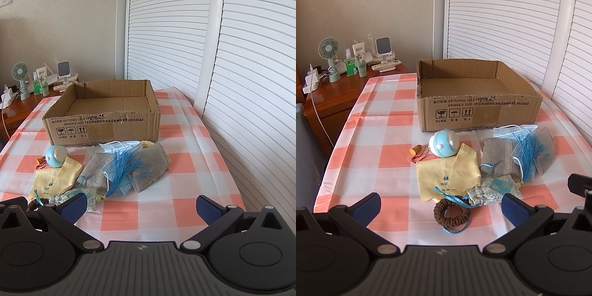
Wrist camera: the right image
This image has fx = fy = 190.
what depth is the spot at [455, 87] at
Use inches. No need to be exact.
19 in
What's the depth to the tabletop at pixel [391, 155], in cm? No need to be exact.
32 cm
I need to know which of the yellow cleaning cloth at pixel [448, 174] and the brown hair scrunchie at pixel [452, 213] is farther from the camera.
the yellow cleaning cloth
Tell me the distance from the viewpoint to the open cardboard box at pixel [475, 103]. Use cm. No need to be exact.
32 cm
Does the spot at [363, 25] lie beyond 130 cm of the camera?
nope
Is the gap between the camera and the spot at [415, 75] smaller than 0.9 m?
yep
